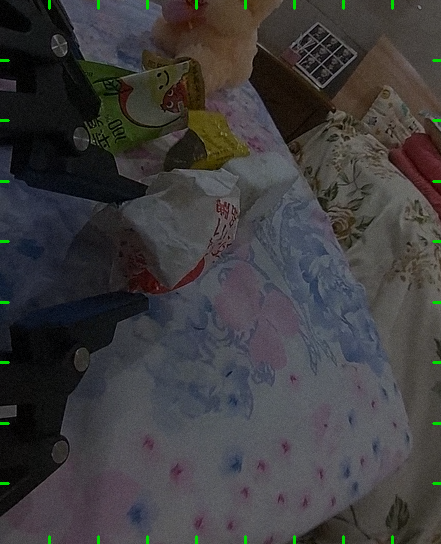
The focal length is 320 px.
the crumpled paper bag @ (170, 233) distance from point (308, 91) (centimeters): 124.6
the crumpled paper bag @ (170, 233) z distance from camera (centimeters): 10.0
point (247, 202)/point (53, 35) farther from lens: point (247, 202)
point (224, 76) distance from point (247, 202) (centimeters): 23.4
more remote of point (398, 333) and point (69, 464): point (398, 333)
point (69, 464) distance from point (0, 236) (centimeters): 10.0
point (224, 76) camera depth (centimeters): 32.4
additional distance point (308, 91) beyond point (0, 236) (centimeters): 95.4
